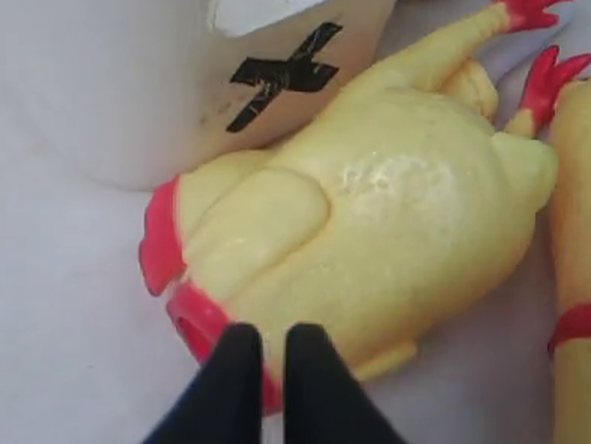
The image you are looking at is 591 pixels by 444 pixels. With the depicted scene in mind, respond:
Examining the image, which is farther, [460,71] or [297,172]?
[460,71]

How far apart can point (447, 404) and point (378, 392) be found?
2.6 cm

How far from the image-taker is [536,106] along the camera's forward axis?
1.078 ft

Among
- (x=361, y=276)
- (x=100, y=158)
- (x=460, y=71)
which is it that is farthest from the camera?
(x=460, y=71)

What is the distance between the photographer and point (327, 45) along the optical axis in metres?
0.278

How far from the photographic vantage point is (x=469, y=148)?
233 millimetres

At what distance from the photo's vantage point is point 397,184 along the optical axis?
232 mm

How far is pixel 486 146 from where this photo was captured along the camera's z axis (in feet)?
0.771

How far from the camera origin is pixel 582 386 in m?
0.240

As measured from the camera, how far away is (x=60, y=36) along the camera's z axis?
225mm

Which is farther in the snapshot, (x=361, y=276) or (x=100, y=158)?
(x=100, y=158)

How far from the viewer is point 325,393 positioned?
3.70 inches

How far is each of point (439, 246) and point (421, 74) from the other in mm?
75

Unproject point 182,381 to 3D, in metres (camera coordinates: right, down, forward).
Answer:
(-0.040, 0.056, 0.265)

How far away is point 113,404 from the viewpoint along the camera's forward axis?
0.256 metres

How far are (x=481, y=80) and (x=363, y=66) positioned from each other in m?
0.050

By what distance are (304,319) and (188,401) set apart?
0.440 ft

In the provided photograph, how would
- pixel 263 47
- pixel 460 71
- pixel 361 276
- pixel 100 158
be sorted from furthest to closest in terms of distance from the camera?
pixel 460 71 > pixel 100 158 > pixel 263 47 > pixel 361 276

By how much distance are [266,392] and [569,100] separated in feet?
0.577

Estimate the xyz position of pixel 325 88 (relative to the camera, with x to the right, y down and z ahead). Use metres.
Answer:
(0.013, -0.056, 0.309)

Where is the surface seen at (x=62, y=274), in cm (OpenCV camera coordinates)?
(-8.8, 2.0, 27.8)

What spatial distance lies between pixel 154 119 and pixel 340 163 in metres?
0.067

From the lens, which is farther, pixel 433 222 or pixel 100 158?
pixel 100 158
